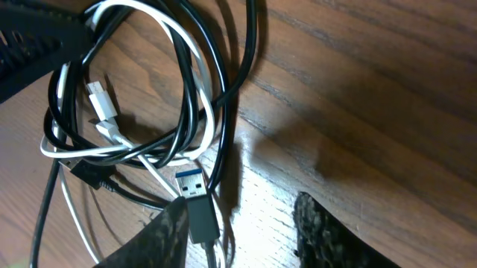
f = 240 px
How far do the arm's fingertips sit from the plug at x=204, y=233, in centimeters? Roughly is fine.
approximately 3 centimeters

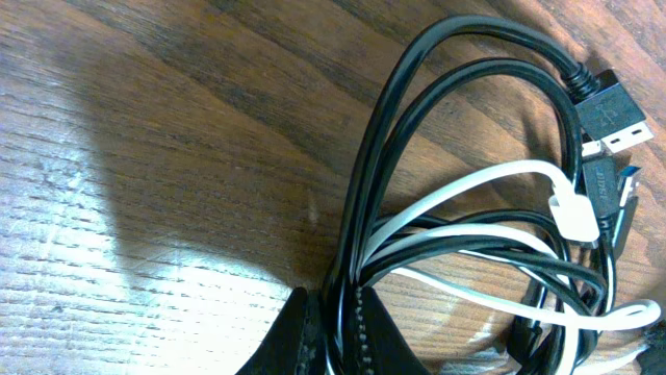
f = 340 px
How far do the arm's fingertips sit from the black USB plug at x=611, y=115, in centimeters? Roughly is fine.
approximately 11 centimeters

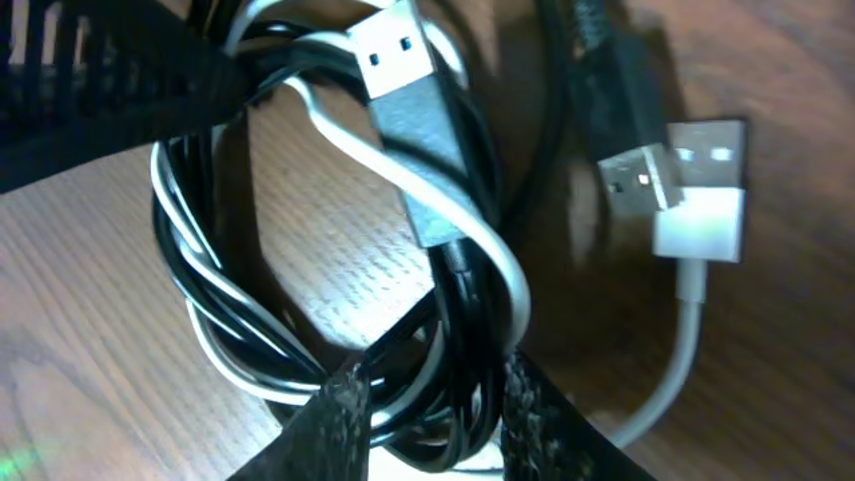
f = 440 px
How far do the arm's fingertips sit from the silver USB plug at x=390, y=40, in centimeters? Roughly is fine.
approximately 8 centimeters

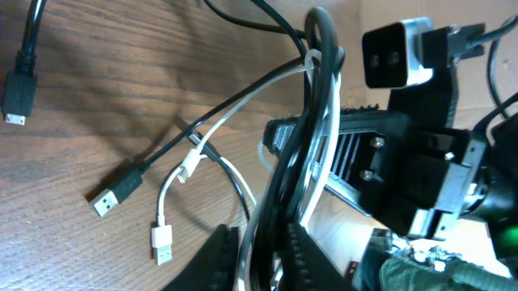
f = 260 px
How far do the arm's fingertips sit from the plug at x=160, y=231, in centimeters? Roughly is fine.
approximately 13 centimeters

